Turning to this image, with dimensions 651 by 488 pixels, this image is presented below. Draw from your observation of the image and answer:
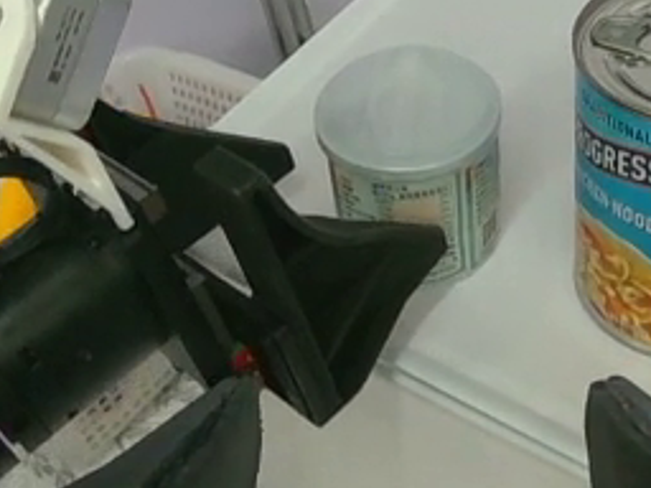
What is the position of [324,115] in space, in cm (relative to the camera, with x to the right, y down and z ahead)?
(0.0, -4.6, 36.3)

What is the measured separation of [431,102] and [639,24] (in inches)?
3.13

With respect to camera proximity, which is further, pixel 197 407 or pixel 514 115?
pixel 514 115

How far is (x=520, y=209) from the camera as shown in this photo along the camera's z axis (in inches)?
16.10

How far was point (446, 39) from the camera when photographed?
19.12 inches

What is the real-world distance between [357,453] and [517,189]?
0.138m

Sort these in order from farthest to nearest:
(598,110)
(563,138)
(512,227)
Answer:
1. (563,138)
2. (512,227)
3. (598,110)

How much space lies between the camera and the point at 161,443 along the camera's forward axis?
11.5 cm

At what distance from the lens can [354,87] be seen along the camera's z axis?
0.369 meters

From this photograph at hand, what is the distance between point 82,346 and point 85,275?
0.021m

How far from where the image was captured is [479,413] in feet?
1.127

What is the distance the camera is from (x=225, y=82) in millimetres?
852

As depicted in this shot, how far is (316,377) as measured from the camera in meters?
0.309

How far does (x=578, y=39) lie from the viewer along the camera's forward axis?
0.309m

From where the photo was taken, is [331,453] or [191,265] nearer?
[191,265]

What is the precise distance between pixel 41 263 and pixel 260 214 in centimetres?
6.8

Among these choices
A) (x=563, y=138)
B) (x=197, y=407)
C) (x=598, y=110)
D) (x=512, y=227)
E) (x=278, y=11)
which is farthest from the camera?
(x=278, y=11)

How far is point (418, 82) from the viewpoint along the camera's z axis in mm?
365

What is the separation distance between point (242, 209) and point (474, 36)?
0.828 ft

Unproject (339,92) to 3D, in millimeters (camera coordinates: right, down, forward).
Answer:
(6, -55, 369)

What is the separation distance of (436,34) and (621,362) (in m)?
0.208

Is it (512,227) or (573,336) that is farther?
(512,227)

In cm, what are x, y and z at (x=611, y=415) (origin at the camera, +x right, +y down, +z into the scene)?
(3.7, 2.2, 12.6)
